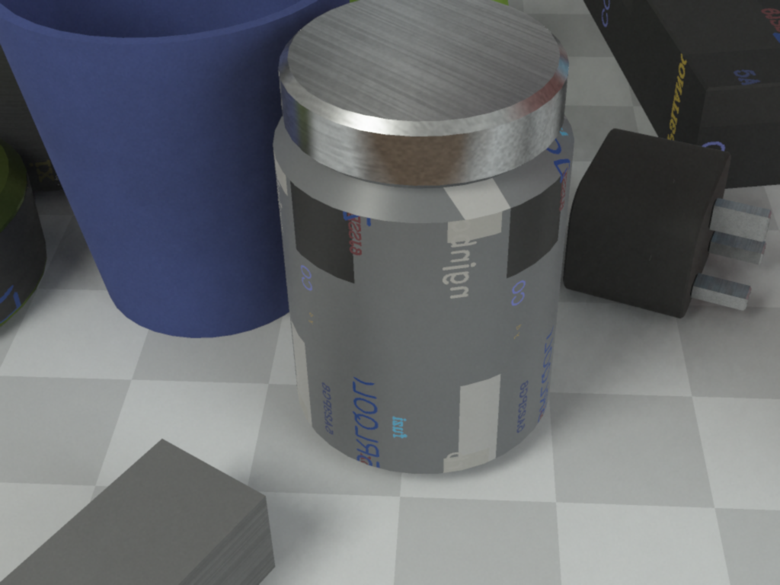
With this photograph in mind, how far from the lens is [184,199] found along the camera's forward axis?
274 mm

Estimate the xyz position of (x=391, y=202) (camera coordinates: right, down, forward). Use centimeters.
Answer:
(0.0, -1.7, 22.0)

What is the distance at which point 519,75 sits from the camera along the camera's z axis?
22.3 centimetres

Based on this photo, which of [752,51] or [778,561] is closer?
[778,561]

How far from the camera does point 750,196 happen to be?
36.0 centimetres

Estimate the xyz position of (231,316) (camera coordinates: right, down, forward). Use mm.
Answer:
(-43, 7, 308)

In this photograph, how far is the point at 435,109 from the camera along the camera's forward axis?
21.3 cm

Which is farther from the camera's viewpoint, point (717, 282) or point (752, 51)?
point (752, 51)

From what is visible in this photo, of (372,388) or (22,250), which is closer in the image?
(372,388)

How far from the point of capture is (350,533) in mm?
260

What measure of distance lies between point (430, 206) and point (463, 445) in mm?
67

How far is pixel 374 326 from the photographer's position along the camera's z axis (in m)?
0.24

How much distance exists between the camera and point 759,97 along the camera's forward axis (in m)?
0.34

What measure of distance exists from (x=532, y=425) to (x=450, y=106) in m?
0.09

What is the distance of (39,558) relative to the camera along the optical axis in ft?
0.74

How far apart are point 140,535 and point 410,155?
9.5cm

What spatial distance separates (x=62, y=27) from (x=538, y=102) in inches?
5.93

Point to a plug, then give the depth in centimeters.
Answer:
(659, 225), 29.5 centimeters
